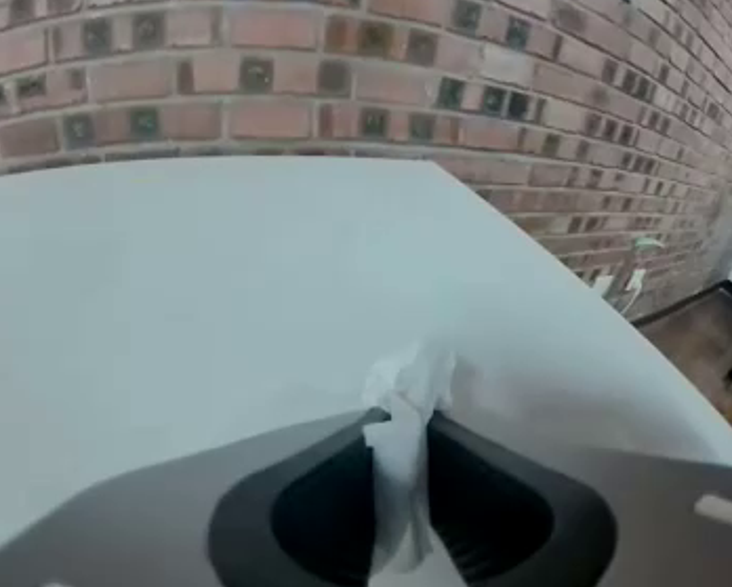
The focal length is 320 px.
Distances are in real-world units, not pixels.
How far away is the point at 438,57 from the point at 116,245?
1.518 ft

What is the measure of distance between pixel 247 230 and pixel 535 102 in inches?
20.82

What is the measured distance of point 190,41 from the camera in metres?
0.297

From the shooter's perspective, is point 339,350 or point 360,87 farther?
point 360,87

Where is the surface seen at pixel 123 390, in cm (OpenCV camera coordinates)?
(-12.3, 5.2, 14.1)

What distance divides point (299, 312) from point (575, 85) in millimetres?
639

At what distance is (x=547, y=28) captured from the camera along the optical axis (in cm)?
36.6

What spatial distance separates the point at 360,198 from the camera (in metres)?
0.332

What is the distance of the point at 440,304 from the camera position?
0.701ft

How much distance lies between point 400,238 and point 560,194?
547 millimetres

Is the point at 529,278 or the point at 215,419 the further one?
the point at 529,278

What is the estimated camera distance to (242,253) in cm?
23.9

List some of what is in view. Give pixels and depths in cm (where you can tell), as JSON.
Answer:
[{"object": "white table", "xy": [106, 325], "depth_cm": 16.9}, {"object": "crumpled white tissue", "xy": [409, 390]}]

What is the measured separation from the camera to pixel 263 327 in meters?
0.186

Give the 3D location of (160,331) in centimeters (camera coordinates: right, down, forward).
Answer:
(-12.1, 2.4, 17.4)

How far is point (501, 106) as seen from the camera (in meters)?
0.448

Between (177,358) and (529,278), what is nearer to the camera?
(177,358)

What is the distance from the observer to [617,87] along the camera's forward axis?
0.459 meters
